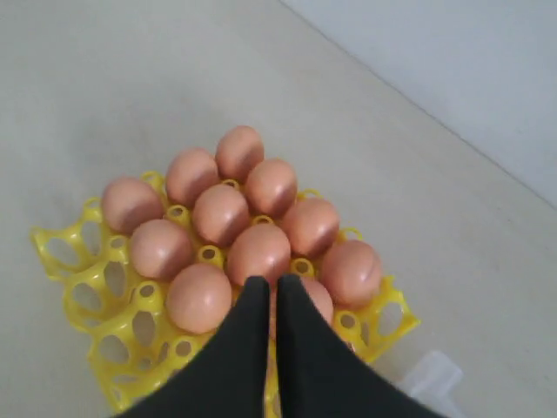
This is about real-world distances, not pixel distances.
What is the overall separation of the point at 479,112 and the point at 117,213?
37.6 centimetres

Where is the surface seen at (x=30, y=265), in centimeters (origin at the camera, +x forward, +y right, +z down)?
(36.1, -20.6, 6.1)

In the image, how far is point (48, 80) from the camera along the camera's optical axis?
51.9 centimetres

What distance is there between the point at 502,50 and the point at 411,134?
12.6 cm

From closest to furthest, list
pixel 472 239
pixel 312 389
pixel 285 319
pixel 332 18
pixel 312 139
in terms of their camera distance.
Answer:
pixel 312 389
pixel 285 319
pixel 472 239
pixel 312 139
pixel 332 18

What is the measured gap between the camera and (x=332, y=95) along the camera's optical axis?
534 millimetres

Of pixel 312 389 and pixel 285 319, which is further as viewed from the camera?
pixel 285 319

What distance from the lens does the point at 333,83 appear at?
550 millimetres

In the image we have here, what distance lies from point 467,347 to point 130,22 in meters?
0.575

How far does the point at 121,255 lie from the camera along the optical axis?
323 millimetres

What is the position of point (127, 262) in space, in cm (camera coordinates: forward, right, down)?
(32.1, -11.2, 5.3)

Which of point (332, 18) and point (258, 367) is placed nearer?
point (258, 367)

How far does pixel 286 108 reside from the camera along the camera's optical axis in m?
0.512

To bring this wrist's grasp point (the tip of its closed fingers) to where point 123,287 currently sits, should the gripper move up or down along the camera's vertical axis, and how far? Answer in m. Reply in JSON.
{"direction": "down", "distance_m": 0.043}

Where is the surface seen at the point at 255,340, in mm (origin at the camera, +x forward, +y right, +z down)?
(84, -4, 29)

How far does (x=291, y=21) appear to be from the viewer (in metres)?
0.638

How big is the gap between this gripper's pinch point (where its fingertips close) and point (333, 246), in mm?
200

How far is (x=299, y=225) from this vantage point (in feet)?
1.045

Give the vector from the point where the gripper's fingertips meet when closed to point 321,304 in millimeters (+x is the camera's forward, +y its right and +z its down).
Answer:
(157, 29, 41)

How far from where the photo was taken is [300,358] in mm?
77

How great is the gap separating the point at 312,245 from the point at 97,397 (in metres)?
0.181

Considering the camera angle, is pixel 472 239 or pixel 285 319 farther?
pixel 472 239

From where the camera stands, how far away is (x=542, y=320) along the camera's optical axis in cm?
35.2

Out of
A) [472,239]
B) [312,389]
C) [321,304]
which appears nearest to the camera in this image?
[312,389]

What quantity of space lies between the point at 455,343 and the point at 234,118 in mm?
318

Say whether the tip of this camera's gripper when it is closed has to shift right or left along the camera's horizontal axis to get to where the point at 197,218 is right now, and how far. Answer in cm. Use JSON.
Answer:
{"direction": "left", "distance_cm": 6.0}

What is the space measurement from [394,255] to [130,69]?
390 mm
